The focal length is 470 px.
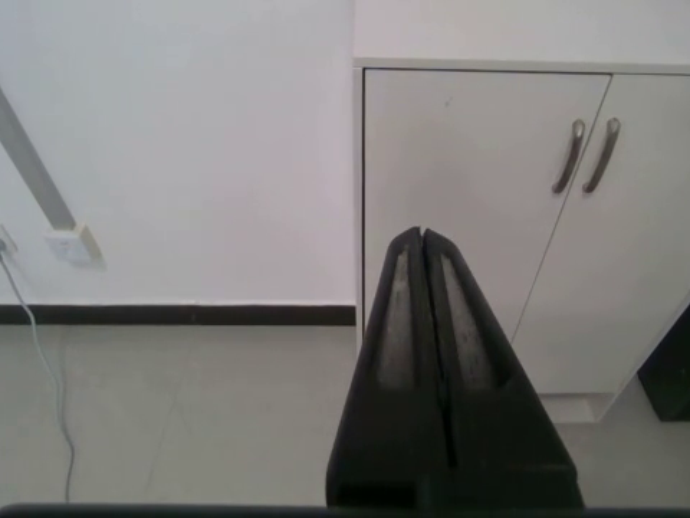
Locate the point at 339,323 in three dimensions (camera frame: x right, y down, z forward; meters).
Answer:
(-0.010, 0.151, 1.123)

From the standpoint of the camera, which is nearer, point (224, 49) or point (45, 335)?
point (224, 49)

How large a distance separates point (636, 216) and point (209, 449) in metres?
0.859

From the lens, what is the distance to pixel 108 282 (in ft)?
3.478

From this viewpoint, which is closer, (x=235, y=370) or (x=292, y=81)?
(x=292, y=81)

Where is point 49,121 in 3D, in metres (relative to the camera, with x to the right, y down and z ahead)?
(-0.469, -0.219, 0.792)

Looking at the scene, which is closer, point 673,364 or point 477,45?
point 477,45

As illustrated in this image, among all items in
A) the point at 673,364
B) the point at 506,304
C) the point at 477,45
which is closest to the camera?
the point at 477,45

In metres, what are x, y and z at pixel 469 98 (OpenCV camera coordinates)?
(0.119, -0.154, 0.446)

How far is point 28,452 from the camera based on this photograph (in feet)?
3.184

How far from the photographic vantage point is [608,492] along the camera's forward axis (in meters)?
0.879

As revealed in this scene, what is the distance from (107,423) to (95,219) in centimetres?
41.6

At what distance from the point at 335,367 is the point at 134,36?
71.9cm

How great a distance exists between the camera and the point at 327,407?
999 millimetres

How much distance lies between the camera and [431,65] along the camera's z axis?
1.383 feet

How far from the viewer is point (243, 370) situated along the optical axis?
3.479ft

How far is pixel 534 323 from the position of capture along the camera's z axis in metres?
0.711

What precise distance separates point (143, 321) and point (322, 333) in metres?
0.418

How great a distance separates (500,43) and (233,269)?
73.6 centimetres

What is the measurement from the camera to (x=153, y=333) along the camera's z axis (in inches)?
44.39

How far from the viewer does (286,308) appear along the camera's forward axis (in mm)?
1093

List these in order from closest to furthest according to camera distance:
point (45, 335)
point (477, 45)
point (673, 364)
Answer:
1. point (477, 45)
2. point (673, 364)
3. point (45, 335)

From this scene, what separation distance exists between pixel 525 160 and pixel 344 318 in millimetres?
692
